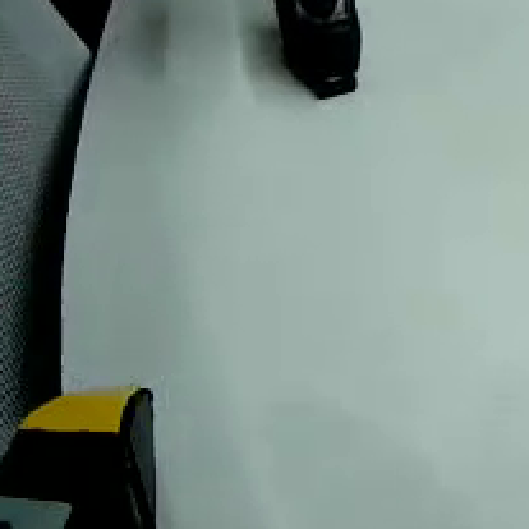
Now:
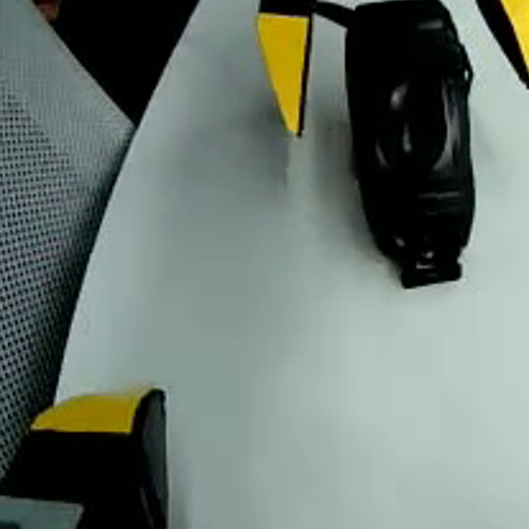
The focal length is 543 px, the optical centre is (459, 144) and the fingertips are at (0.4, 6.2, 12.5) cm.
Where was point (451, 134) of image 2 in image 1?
out of view
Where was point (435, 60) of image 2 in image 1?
out of view
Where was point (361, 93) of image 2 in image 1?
out of view
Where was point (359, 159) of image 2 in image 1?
[282, 20]
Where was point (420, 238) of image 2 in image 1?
[328, 72]
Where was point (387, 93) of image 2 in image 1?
out of view
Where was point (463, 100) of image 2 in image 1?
out of view
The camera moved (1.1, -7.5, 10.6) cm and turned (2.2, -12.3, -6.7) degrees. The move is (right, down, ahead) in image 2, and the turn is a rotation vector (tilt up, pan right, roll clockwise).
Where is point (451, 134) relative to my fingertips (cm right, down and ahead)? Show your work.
In image 1: out of view, so can't triangulate
Estimated depth ≈ 19.6 cm
Right of the camera = (x - centre x) × depth / focal length = (451 - 459) × 19.6 / 543 = -0.3 cm
Down from the camera = (y - centre y) × depth / focal length = (134 - 144) × 19.6 / 543 = -0.4 cm
Offset = (right, down, depth) - fingertips = (-0.3, -0.4, 19.6) - (0.4, 6.2, 12.5) = (-0.7, -6.6, 7.1) cm
Would the fingertips close on that exact spot? no
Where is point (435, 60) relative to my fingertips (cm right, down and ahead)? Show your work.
In image 1: out of view, so can't triangulate
Estimated depth ≈ 19.3 cm
Right of the camera = (x - centre x) × depth / focal length = (435 - 459) × 19.3 / 543 = -0.9 cm
Down from the camera = (y - centre y) × depth / focal length = (60 - 144) × 19.3 / 543 = -3.0 cm
Offset = (right, down, depth) - fingertips = (-0.9, -3.0, 19.3) - (0.4, 6.2, 12.5) = (-1.3, -9.2, 6.8) cm
Would the fingertips close on that exact spot? no
